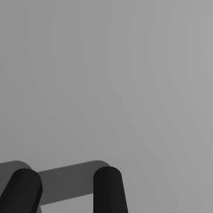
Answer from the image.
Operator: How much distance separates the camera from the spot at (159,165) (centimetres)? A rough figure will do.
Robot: 10 centimetres
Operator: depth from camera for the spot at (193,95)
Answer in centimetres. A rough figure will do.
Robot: 9 centimetres
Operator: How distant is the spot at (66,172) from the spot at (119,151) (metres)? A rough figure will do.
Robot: 0.03 metres
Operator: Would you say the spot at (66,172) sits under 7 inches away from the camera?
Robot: yes
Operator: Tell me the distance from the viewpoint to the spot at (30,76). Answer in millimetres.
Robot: 86 millimetres
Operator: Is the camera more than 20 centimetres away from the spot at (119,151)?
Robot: no
